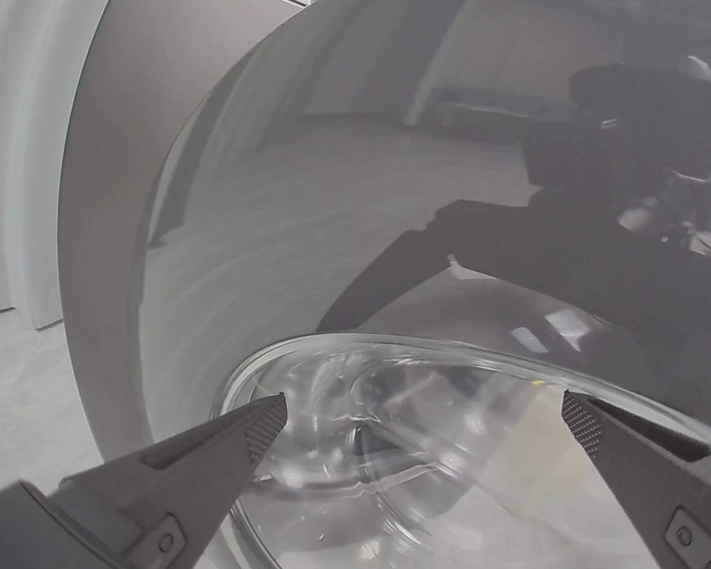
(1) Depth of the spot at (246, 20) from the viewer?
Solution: Around 0.129 meters
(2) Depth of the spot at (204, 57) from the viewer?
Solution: Around 0.135 meters
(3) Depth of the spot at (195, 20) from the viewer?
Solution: Around 0.122 meters
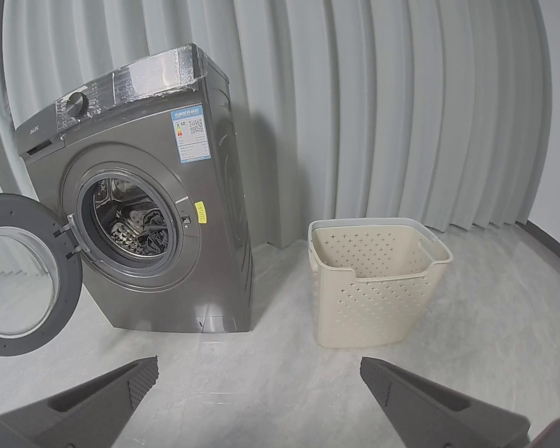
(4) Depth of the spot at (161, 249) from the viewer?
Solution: Around 0.633 meters
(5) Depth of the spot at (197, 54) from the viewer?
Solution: Around 0.354 meters
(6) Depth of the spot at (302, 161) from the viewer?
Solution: Around 1.057 meters
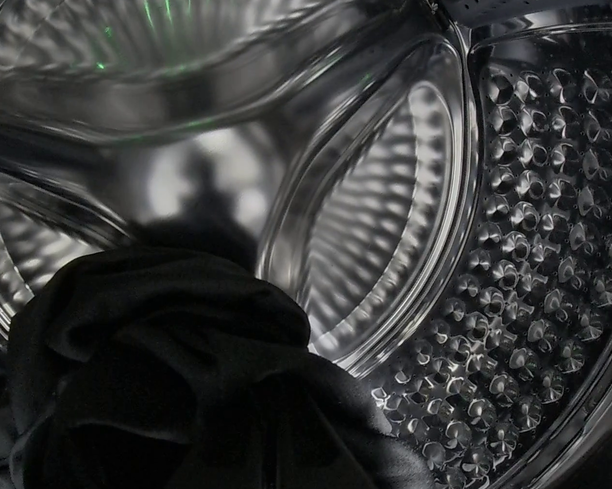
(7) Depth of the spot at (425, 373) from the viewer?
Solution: Around 0.224 meters
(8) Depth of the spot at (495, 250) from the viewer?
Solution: Around 0.216 meters
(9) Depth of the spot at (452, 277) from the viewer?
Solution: Around 0.246 meters
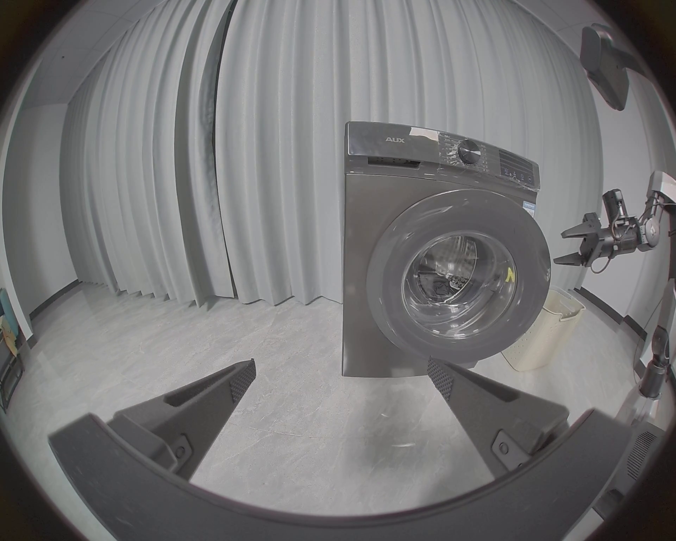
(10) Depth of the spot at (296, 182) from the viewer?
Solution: Around 0.851 meters
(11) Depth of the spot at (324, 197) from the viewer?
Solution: Around 0.911 meters
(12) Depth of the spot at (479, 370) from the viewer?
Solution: Around 0.626 meters
